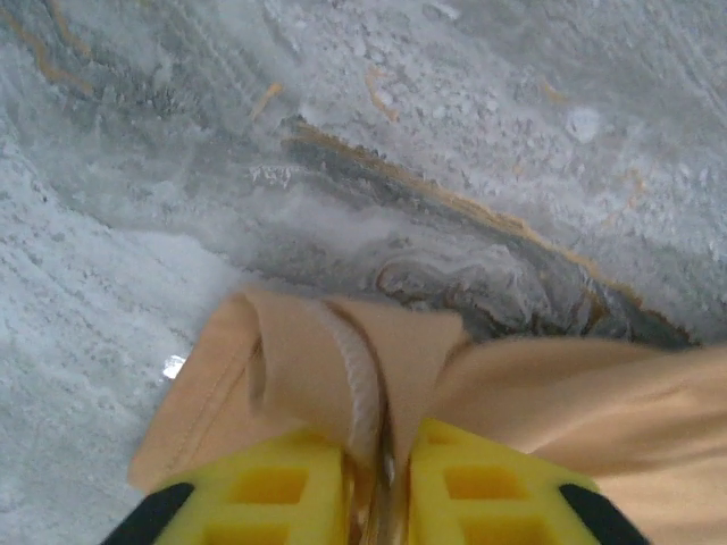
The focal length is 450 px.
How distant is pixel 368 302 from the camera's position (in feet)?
0.474

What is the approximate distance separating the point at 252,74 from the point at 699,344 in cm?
17.5

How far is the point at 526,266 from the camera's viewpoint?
146 millimetres

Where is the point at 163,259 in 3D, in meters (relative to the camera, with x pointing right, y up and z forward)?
(-0.064, 0.004, 0.138)

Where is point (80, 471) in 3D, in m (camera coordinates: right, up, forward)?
(-0.102, -0.070, 0.155)

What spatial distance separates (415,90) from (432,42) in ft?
0.045

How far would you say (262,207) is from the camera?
13.5 centimetres

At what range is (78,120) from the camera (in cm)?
12.6

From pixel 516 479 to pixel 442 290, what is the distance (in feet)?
0.275

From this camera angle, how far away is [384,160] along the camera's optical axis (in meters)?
0.134

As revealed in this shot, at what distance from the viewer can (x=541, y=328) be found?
15.2cm

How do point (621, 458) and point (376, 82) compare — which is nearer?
point (376, 82)

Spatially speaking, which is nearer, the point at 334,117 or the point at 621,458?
the point at 334,117

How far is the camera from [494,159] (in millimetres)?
136

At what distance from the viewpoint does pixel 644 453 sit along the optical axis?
0.152 metres

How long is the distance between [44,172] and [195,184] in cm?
4.3
